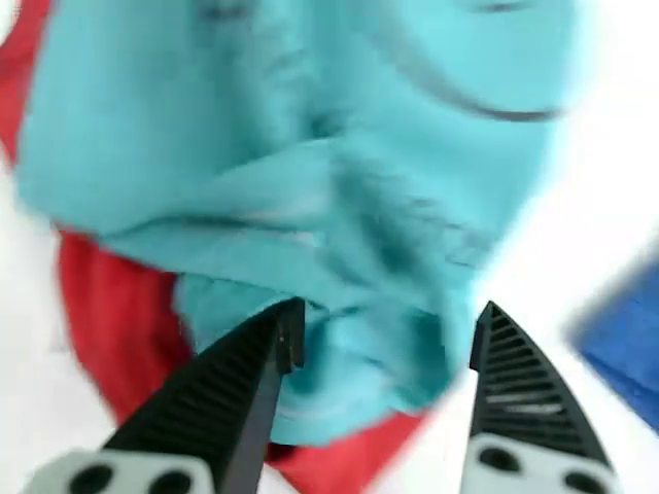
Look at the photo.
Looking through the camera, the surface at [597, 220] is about 20 centimeters away.
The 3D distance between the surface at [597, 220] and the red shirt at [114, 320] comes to 20 centimeters.
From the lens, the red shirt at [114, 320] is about 18 centimeters away.
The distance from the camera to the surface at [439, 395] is 20 centimeters.
